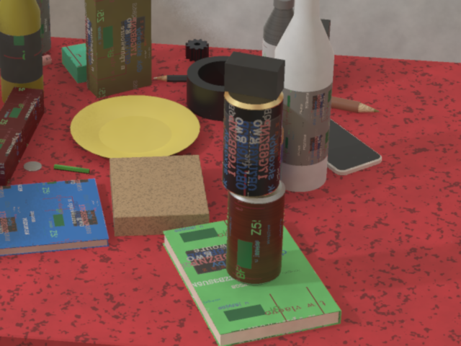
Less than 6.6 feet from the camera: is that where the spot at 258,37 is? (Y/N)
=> N.
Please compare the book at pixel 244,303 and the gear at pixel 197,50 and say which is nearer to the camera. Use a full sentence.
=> Looking at the book at pixel 244,303 and the gear at pixel 197,50, what sits nearer the lens is the book.
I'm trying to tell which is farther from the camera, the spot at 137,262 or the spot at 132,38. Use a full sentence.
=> Given the spot at 137,262 and the spot at 132,38, the farther one from the lens is the spot at 132,38.
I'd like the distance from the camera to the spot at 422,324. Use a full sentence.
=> The camera is separated from the spot at 422,324 by 6.0 feet.
